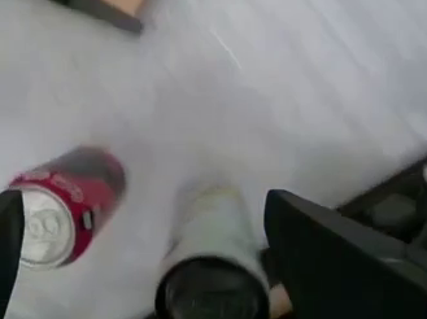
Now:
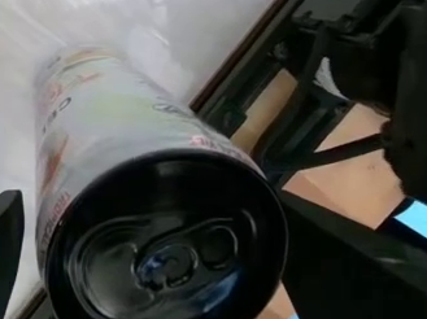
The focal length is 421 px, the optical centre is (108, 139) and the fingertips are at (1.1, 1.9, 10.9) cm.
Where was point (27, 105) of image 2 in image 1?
[168, 203]
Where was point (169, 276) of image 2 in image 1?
[209, 316]
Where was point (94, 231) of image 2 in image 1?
[181, 283]
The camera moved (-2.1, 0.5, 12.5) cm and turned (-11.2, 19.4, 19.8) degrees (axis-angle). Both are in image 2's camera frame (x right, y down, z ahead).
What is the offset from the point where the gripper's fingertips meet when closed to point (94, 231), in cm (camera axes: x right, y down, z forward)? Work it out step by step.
Match in image 1: (181, 283)
Lens distortion: too large to triangulate
Depth by eye ≈ 9.2 cm
Right of the camera = (x − centre x) × depth ÷ focal length = (94 − 108) × 9.2 ÷ 421 = -0.3 cm
Down from the camera = (y − centre y) × depth ÷ focal length = (231 − 139) × 9.2 ÷ 421 = 2.0 cm
From the fingertips = (right, down, depth) − fingertips = (-0.3, 2.0, 9.2) − (1.1, 1.9, 10.9) = (-1.4, 0.1, -1.7) cm
Between the fingers? yes
